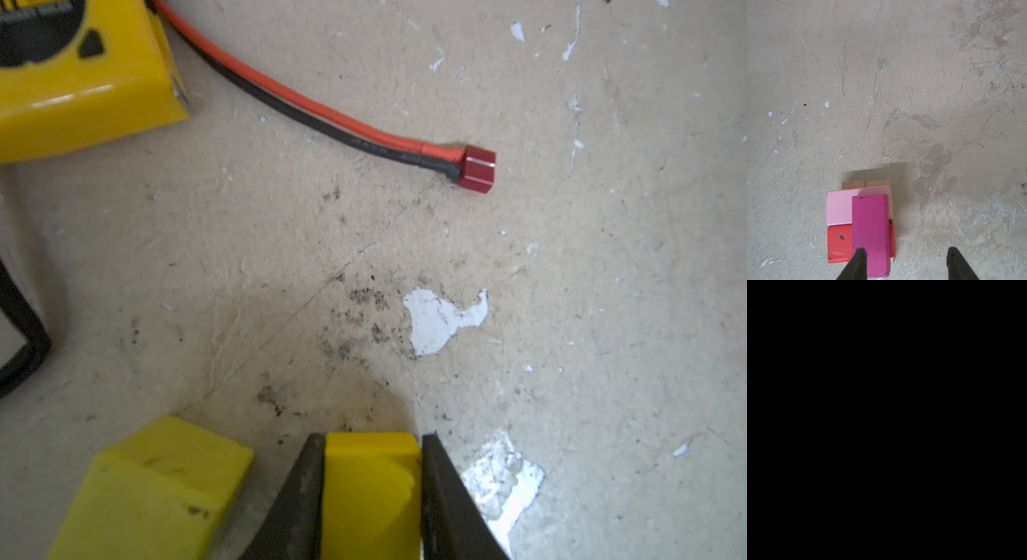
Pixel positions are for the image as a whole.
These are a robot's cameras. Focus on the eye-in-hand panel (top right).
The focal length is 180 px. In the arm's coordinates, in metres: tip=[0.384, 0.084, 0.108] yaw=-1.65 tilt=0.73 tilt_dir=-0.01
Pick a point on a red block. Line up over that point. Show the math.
Red block: pixel (839, 245)
Where the gripper would land: (908, 234)
Error right in the image ≈ -0.061 m
Error up in the image ≈ -0.005 m
Image right, in the arm's axes = (cos(yaw), sin(yaw)) = (cos(-1.65), sin(-1.65)) = (-0.079, -0.997)
Image up, in the arm's axes = (-sin(yaw), cos(yaw)) = (0.997, -0.079)
Move = error right × image right + error up × image up = -0.061 × (-0.079, -0.997) + (-0.005) × (0.997, -0.079) = (0.000, 0.061) m
Target = tip + move = (0.384, 0.084) + (0.000, 0.061) = (0.384, 0.145) m
Length of the move = √(0.000² + 0.061²) = 0.061 m
Lined up before moving (within 0.02 m)? 0.061 ≥ 0.02, so no
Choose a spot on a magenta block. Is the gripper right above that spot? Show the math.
Magenta block: pixel (870, 232)
Where the gripper would land: (908, 234)
Error right in the image ≈ -0.031 m
Error up in the image ≈ 0.007 m
Image right, in the arm's axes = (cos(yaw), sin(yaw)) = (cos(-1.65), sin(-1.65)) = (-0.079, -0.997)
Image up, in the arm's axes = (-sin(yaw), cos(yaw)) = (0.997, -0.079)
Move = error right × image right + error up × image up = -0.031 × (-0.079, -0.997) + 0.007 × (0.997, -0.079) = (0.009, 0.030) m
Target = tip + move = (0.384, 0.084) + (0.009, 0.030) = (0.393, 0.114) m
Length of the move = √(0.009² + 0.030²) = 0.031 m
Lined up (within 0.02 m)? 0.031 ≥ 0.02, so no
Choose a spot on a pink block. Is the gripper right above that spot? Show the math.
Pink block: pixel (839, 208)
Where the gripper would land: (908, 234)
Error right in the image ≈ -0.064 m
Error up in the image ≈ 0.025 m
Image right, in the arm's axes = (cos(yaw), sin(yaw)) = (cos(-1.65), sin(-1.65)) = (-0.079, -0.997)
Image up, in the arm's axes = (-sin(yaw), cos(yaw)) = (0.997, -0.079)
Move = error right × image right + error up × image up = -0.064 × (-0.079, -0.997) + 0.025 × (0.997, -0.079) = (0.030, 0.062) m
Target = tip + move = (0.384, 0.084) + (0.030, 0.062) = (0.414, 0.146) m
Length of the move = √(0.030² + 0.062²) = 0.069 m
Lined up (within 0.02 m)? 0.069 ≥ 0.02, so no
